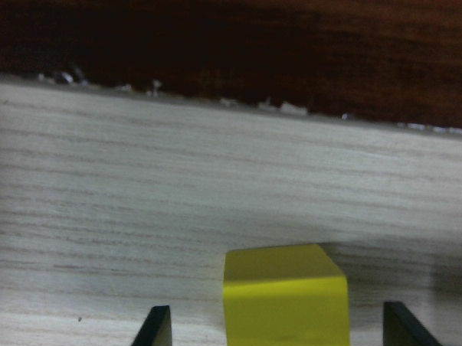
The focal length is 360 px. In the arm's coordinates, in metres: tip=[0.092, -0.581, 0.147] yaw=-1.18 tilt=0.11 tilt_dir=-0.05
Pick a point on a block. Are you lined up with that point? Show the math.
Block: at (285, 292)
Spot straight below the gripper: (274, 312)
Gap right in the picture ≈ 0.003 m
Gap up in the picture ≈ 0.013 m
Picture right, in the arm's axes = (cos(yaw), sin(yaw)) = (cos(-1.18), sin(-1.18)) = (0.381, -0.925)
Picture up, in the arm's axes = (-sin(yaw), cos(yaw)) = (0.925, 0.381)
Move = gap right × picture right + gap up × picture up = 0.003 × (0.381, -0.925) + 0.013 × (0.925, 0.381) = (0.013, 0.002) m
Target = tip + move = (0.092, -0.581) + (0.013, 0.002) = (0.105, -0.579) m
Length of the move = √(0.013² + 0.002²) = 0.013 m
Lined up (within 0.02 m)? 0.013 < 0.02, so yes
